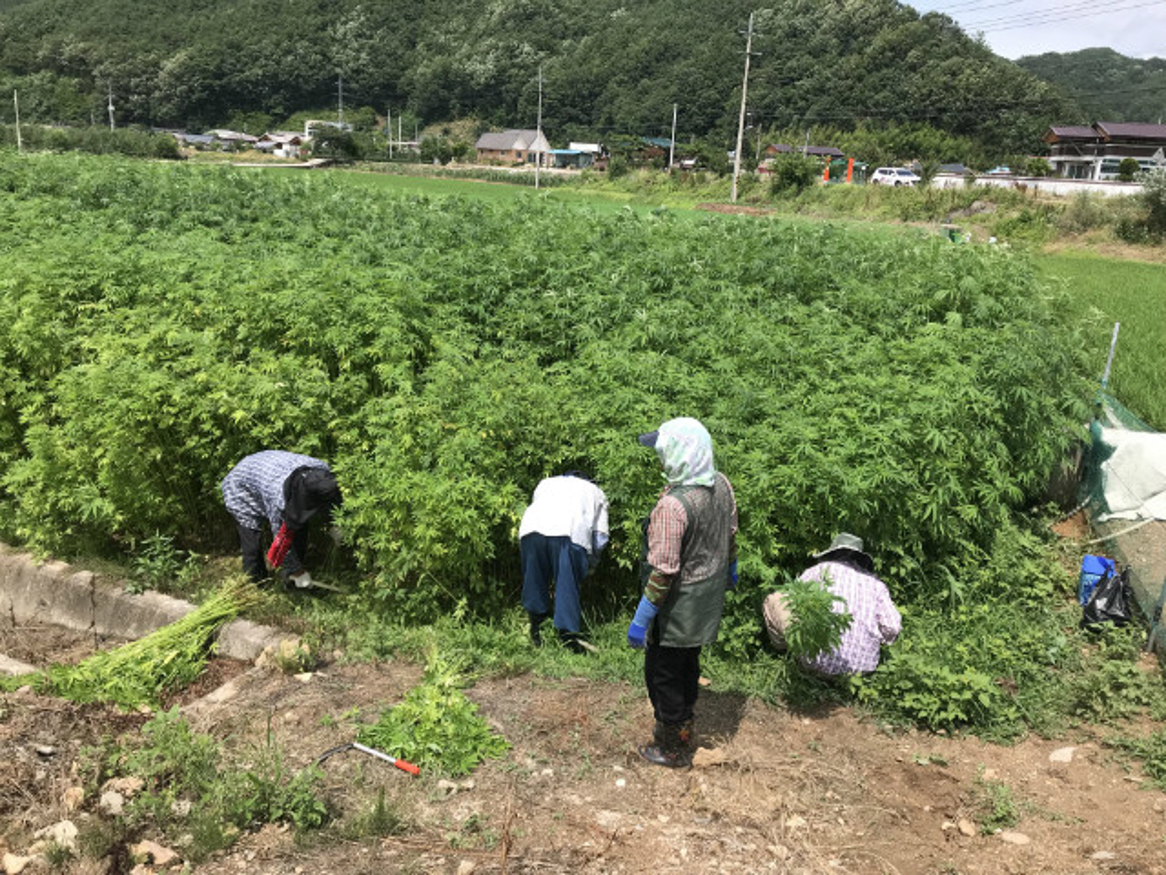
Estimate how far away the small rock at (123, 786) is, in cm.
415.6
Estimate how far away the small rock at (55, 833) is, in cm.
380.6
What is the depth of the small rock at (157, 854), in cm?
375.6
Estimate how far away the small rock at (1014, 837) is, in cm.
399.6
